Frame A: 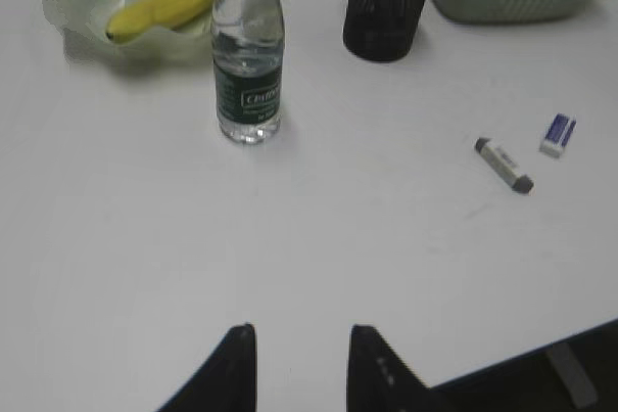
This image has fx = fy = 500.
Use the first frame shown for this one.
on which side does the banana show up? left
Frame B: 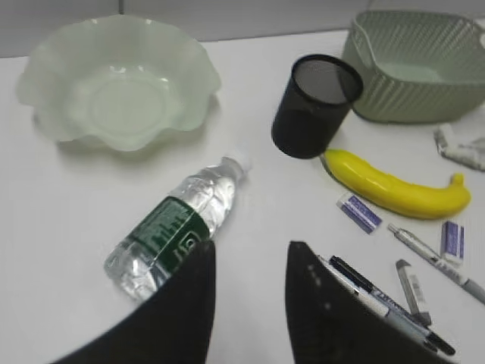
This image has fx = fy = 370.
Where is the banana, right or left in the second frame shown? right
